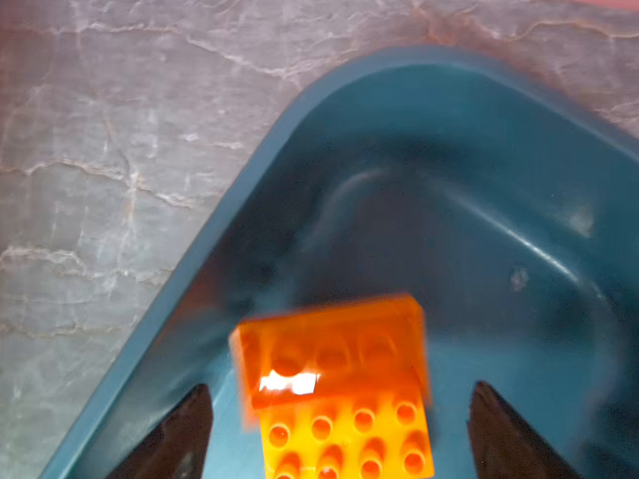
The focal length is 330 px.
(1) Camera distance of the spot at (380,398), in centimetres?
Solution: around 13.0 cm
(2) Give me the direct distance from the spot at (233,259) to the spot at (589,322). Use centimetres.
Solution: around 14.4 cm
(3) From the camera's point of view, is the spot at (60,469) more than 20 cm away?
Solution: nope
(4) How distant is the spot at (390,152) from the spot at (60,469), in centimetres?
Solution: around 13.4 cm
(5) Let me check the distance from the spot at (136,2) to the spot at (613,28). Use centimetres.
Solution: around 23.9 cm
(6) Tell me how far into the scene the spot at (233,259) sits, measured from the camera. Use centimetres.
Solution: around 10.2 cm
